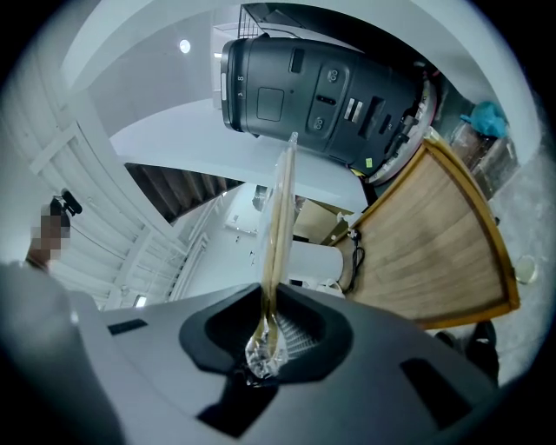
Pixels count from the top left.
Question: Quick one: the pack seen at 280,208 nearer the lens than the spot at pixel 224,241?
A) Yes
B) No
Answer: A)

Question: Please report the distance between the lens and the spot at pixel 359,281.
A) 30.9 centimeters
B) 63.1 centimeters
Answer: A)

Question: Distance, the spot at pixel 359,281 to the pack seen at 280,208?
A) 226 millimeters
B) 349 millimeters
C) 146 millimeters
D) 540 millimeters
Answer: B)

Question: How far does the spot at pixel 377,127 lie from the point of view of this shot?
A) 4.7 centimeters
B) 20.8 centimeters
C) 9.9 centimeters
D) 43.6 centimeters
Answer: D)

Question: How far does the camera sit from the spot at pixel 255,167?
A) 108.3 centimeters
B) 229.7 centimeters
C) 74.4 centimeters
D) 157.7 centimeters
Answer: C)

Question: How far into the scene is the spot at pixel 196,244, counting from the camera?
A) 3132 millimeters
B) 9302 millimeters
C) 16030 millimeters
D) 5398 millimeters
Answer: A)

